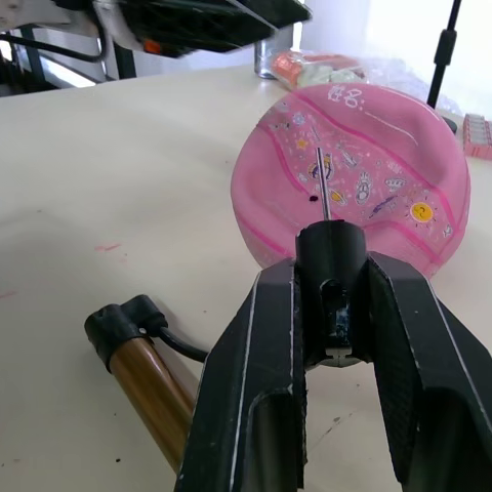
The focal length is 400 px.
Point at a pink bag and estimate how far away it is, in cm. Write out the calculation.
Pixel: (395, 163)
Opposite edges: (234, 170), (470, 185)
Apparent span = sqrt((470 - 234)**2 + (185 - 170)**2) = 236 px
True span ~ 15.7 cm
Depth = focal length * true span / apparent span = 400 * 15.7 / 236 = 26.6 cm
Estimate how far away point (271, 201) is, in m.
0.282
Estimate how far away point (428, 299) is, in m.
0.073
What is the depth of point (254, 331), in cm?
6.9
